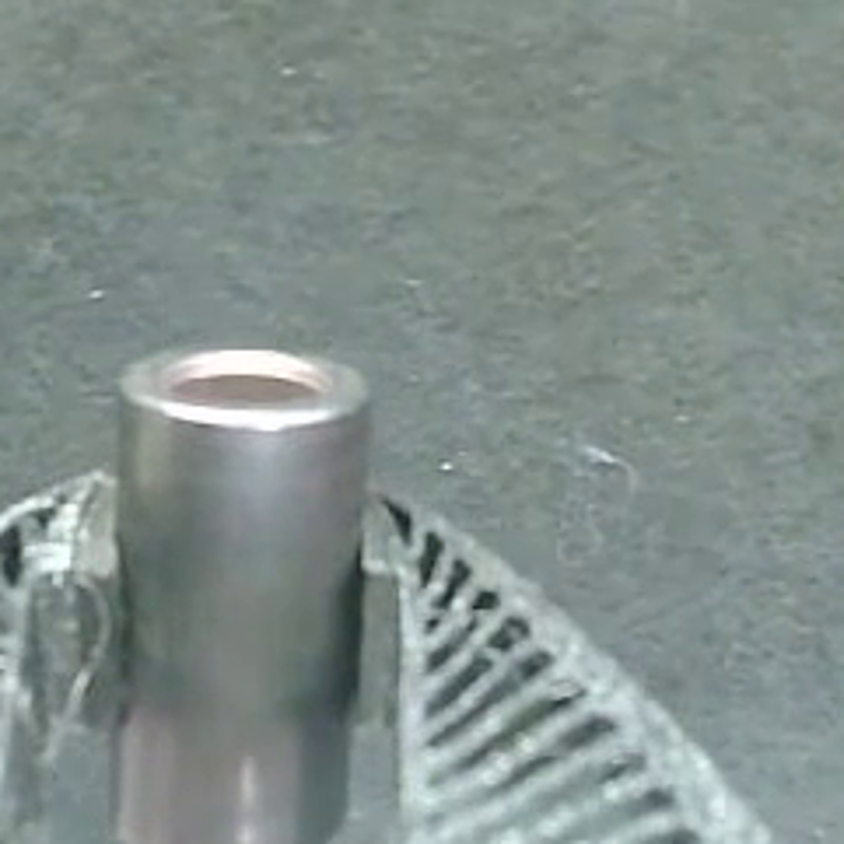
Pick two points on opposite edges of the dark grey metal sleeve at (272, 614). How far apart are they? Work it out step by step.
Physical size: about 1.8 cm
Edges: (124, 614), (362, 614)
Apparent size = 362 - 124 = 238 px
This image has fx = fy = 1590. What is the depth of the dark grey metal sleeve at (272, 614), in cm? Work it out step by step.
Depth = focal length * physical size / apparent size = 1590 * 1.8 / 238 = 12.0 cm
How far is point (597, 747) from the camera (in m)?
0.10
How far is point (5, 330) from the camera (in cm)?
23.5
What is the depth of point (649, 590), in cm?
21.5
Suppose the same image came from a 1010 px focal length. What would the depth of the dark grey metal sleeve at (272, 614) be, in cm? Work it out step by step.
Depth = focal length * physical size / apparent size = 1010 * 1.8 / 238 = 7.6 cm
